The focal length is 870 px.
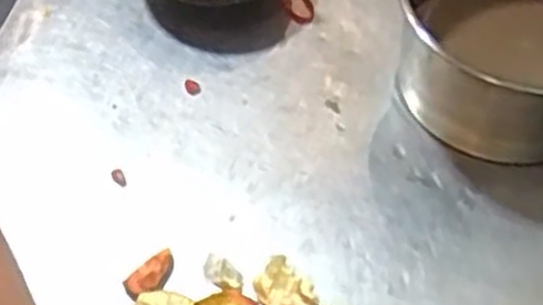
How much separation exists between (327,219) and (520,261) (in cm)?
11.1

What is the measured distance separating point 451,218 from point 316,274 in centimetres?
9.3

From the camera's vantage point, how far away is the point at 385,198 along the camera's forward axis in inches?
21.20

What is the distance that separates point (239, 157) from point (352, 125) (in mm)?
77

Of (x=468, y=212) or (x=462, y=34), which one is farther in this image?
(x=462, y=34)

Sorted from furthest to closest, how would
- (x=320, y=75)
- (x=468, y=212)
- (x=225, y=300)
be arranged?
(x=320, y=75) > (x=468, y=212) > (x=225, y=300)

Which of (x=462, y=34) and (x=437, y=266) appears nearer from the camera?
(x=437, y=266)

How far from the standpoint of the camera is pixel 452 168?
21.87 inches

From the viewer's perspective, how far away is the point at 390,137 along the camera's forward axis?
1.855 feet

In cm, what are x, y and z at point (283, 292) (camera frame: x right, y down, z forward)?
(0.6, 7.6, 47.9)

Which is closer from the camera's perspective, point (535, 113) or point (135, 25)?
point (535, 113)

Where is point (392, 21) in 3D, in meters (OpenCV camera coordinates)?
(0.085, -0.094, 0.635)

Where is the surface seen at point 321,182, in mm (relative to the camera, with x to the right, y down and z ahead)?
(30, 19, 544)

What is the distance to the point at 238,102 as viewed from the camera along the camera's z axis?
582 mm

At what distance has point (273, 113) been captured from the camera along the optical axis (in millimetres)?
579

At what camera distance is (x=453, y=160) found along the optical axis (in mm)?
562

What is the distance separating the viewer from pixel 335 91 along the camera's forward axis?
59.1cm

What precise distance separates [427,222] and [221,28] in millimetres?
202

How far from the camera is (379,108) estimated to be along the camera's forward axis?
1.911 ft

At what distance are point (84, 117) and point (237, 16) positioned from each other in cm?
13.9

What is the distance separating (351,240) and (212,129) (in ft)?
0.386

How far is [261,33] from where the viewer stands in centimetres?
62.1

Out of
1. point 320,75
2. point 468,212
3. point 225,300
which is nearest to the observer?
point 225,300
